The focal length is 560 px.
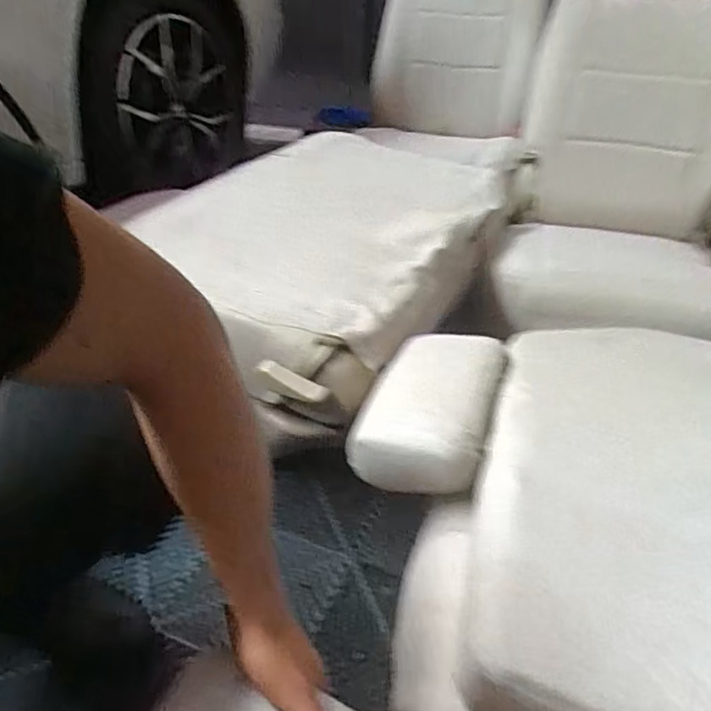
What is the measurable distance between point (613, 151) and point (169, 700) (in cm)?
137.8

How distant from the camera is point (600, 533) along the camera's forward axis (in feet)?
1.75

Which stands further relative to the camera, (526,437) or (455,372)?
(455,372)

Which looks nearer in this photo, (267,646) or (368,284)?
(267,646)

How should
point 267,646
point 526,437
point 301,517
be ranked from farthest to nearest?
point 301,517 > point 526,437 > point 267,646

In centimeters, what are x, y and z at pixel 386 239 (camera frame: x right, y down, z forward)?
(5.5, -20.6, 100.3)

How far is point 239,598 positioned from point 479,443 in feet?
1.09

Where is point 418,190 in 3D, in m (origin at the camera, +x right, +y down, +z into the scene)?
(0.156, -0.411, 1.394)

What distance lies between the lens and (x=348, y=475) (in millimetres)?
892

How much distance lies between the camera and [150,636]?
70.8 cm

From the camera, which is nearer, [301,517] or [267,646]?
[267,646]

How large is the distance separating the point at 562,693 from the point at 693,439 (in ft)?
1.18

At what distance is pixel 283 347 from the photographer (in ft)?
2.54

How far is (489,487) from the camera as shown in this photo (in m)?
0.59

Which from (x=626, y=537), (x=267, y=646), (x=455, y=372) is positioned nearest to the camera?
(x=267, y=646)

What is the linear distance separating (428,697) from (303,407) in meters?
0.40

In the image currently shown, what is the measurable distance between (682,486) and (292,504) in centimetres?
53.4

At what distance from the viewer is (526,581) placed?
1.630 ft

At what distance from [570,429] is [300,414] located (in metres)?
0.38

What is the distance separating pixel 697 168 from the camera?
1263 mm

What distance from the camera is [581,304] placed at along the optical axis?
1.04 m

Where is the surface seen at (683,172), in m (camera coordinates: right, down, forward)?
(0.746, -0.417, 1.278)

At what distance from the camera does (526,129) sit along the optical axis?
165.3cm
